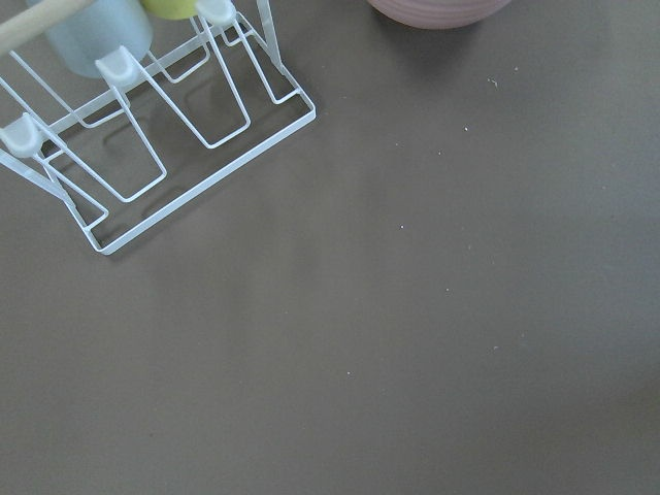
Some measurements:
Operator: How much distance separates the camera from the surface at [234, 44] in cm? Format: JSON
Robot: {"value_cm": 46.2}
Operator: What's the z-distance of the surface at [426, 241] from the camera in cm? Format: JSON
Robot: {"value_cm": 41.5}
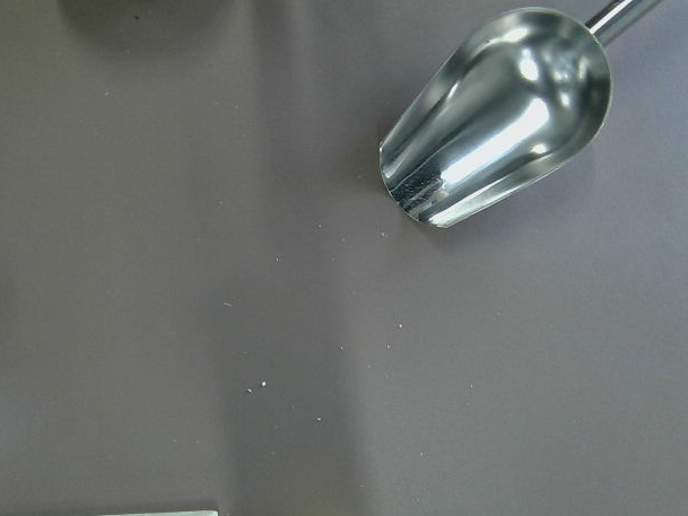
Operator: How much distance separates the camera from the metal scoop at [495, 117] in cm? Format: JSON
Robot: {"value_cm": 31.9}
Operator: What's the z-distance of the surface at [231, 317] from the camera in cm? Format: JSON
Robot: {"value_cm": 36.4}
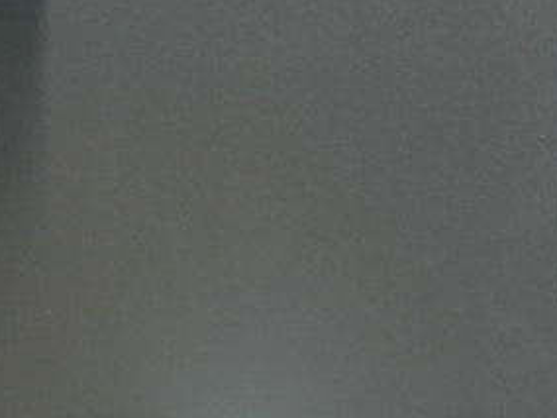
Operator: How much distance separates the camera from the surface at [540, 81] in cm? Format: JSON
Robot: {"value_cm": 20.3}
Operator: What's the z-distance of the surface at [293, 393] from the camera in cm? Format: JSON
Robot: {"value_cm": 20.7}
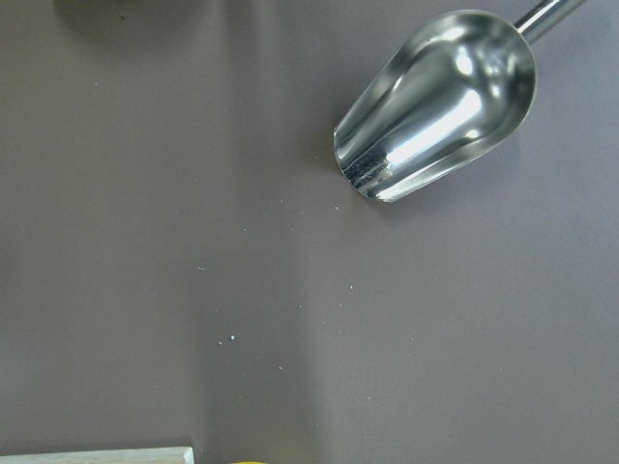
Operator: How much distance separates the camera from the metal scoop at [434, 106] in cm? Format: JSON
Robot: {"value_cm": 31.6}
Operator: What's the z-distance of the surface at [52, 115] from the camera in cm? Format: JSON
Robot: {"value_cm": 36.9}
